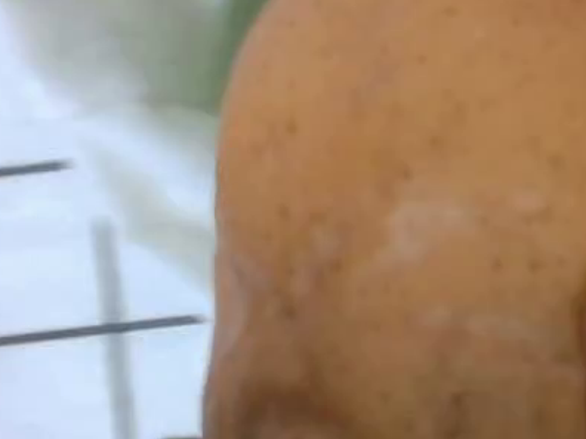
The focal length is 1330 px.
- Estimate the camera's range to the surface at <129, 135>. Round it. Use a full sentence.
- The range from the camera to the surface at <129, 135> is 25 cm.
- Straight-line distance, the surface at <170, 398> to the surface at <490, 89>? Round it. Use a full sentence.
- Between the surface at <170, 398> and the surface at <490, 89>, the distance is 25 cm.
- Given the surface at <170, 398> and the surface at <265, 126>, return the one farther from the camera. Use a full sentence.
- Comparing the surface at <170, 398> with the surface at <265, 126>, the object at greater depth is the surface at <170, 398>.
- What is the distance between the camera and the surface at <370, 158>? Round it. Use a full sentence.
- From where the picture was taken, the surface at <370, 158> is about 9 cm away.
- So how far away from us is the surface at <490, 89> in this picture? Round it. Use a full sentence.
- The estimated depth of the surface at <490, 89> from the camera is 9 cm.
